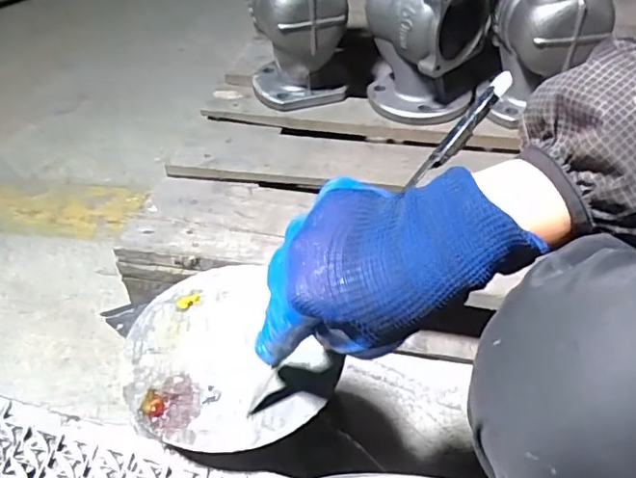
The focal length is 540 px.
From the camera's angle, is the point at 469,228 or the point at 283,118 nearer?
the point at 469,228

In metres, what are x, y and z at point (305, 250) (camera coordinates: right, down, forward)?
(-0.006, 0.006, 0.285)

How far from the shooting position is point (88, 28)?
1.217m

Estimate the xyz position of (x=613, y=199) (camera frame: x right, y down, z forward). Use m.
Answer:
(0.133, -0.018, 0.245)

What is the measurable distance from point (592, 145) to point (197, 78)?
42.33 inches

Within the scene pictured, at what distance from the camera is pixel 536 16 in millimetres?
680

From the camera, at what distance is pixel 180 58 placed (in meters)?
1.206

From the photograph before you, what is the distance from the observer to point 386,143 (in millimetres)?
801

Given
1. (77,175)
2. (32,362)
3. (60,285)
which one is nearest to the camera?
(32,362)

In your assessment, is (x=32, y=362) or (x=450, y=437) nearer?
(x=450, y=437)

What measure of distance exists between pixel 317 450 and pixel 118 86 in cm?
92.9

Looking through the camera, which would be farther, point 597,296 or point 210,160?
point 210,160

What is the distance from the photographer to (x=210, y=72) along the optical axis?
1.199m

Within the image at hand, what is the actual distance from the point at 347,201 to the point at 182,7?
104.0 cm

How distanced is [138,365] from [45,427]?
88 millimetres

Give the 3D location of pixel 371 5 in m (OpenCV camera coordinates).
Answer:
(0.072, -0.316, 0.737)

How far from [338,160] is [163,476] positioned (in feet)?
1.558

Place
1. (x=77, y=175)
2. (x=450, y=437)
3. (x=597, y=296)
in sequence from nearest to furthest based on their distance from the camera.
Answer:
(x=597, y=296), (x=450, y=437), (x=77, y=175)

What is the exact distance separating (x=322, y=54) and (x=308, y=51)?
2.4 centimetres

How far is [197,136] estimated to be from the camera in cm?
79.1

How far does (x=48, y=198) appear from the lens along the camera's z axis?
899mm

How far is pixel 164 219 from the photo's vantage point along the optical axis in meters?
0.668

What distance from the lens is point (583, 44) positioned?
69.1 centimetres
